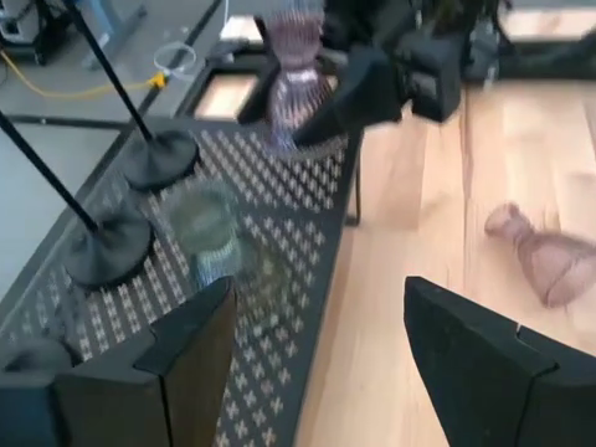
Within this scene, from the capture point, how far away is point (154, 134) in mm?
335

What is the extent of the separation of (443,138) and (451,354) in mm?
469

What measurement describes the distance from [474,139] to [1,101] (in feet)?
8.971

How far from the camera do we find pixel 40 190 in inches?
71.38

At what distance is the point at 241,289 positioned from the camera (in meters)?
0.236

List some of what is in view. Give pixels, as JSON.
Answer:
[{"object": "greenish glass holder", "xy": [206, 230]}]

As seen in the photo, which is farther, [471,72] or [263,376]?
[471,72]

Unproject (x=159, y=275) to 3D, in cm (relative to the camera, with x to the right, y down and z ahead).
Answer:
(-9.8, 3.6, 28.0)

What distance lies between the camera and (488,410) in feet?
0.232

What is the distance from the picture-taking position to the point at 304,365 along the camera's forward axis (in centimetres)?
22.8

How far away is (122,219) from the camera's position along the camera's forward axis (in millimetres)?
293

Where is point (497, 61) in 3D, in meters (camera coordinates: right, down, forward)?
(0.266, -0.217, 0.543)

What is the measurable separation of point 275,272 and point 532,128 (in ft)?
1.349

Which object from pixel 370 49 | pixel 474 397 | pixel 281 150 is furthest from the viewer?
pixel 281 150

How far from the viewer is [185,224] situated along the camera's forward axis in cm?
19.7

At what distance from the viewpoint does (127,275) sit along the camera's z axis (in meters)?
0.277

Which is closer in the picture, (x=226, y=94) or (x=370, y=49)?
(x=370, y=49)

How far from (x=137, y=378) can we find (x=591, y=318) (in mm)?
415
